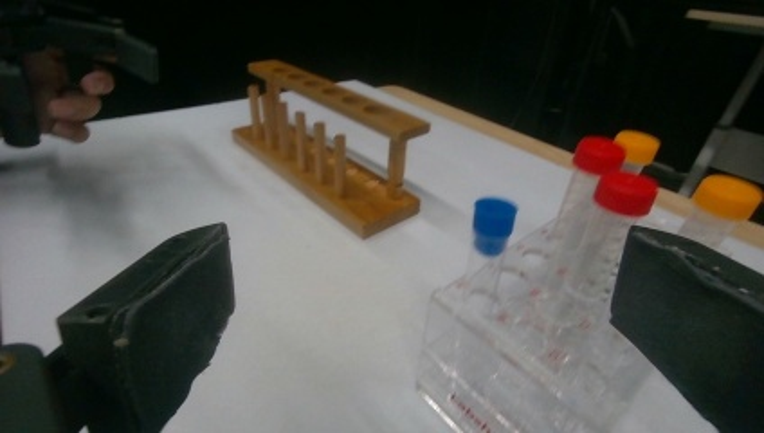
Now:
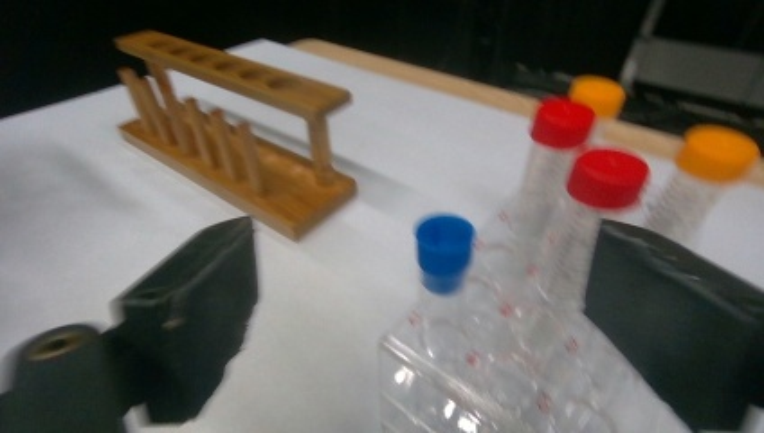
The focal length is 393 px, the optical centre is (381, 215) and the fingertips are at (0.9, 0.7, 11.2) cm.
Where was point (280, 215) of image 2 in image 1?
[353, 215]
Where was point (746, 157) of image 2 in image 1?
[750, 199]
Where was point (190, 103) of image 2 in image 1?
[298, 116]
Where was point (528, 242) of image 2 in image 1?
[561, 252]
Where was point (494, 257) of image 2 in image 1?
[531, 258]
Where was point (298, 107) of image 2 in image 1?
[386, 128]
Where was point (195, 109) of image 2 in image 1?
[302, 121]
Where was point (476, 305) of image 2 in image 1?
[512, 286]
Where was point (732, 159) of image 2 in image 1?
[736, 199]
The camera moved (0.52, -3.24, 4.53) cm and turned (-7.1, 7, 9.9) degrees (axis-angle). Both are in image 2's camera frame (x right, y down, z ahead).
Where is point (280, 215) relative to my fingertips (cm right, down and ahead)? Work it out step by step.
Same point in image 1: (353, 215)
Lens distortion: small
Without the rotation = (353, 215) rotated by (7.1, -7, -9.9) degrees = (300, 175)
Shift in y = 175 - 215 = -40 px
Pixels from centre = 175 - 215 = -40 px
Depth = (focal length × move down - pixels from centre × move ahead) / shift = (393 × (-3.24) - (-40) × 4.53) / (-40) = (-1273.32 - (-181.2)) / (-40) = -1092.12 / (-40) = 27.3 cm
Right of the camera = (x - centre x) × depth / focal length = (280 - 381) × 27.3 / 393 = -7.0 cm
Down from the camera = (y - centre y) × depth / focal length = (215 - 215) × 27.3 / 393 = 0.0 cm
From the fingertips = (right, down, depth) - fingertips = (-7.0, 0.0, 27.3) - (0.9, 0.7, 11.2) = (-7.9, -0.7, 16.1) cm
Between the fingers? no
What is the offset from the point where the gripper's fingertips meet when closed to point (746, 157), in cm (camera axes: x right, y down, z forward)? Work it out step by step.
Same point in image 1: (750, 199)
Lens distortion: small
Without the rotation = (750, 199) rotated by (7.1, -7, -9.9) degrees = (664, 99)
Shift in x = 664 - 746 = -82 px
Pixels from centre = 664 - 381 = 283 px
Depth = (focal length × move right - pixels from centre × move ahead) / shift = (393 × 0.52 - 283 × 4.53) / (-82) = (204.36 - 1281.99) / (-82) = -1077.63 / (-82) = 13.1 cm
Right of the camera = (x - centre x) × depth / focal length = (746 - 381) × 13.1 / 393 = 12.2 cm
Down from the camera = (y - centre y) × depth / focal length = (157 - 215) × 13.1 / 393 = -1.9 cm
From the fingertips = (right, down, depth) - fingertips = (12.2, -1.9, 13.1) - (0.9, 0.7, 11.2) = (11.3, -2.6, 1.9) cm
Between the fingers? no
